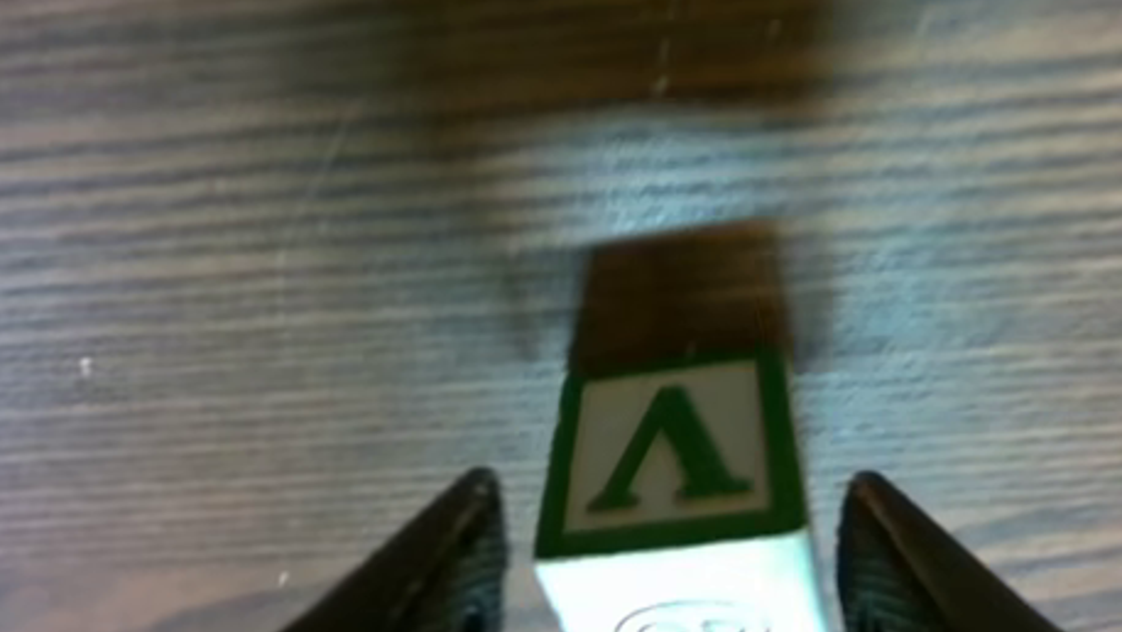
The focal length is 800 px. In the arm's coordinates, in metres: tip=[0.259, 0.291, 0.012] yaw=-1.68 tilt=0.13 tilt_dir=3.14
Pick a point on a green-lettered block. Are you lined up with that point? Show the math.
Green-lettered block: at (677, 498)
Going straight down, the gripper lands at: (667, 513)
Gap right in the picture ≈ 0.001 m
Gap up in the picture ≈ 0.008 m
Picture right, in the arm's axes = (cos(yaw), sin(yaw)) = (cos(-1.68), sin(-1.68)) = (-0.109, -0.994)
Picture up, in the arm's axes = (-sin(yaw), cos(yaw)) = (0.994, -0.109)
Move = gap right × picture right + gap up × picture up = 0.001 × (-0.109, -0.994) + 0.008 × (0.994, -0.109) = (0.008, -0.002) m
New position = tip + move = (0.259, 0.291) + (0.008, -0.002) = (0.267, 0.289) m
Length of the move = √(0.008² + (-0.002)²) = 0.008 m
Lined up (within 0.02 m)? 0.008 < 0.02, so yes
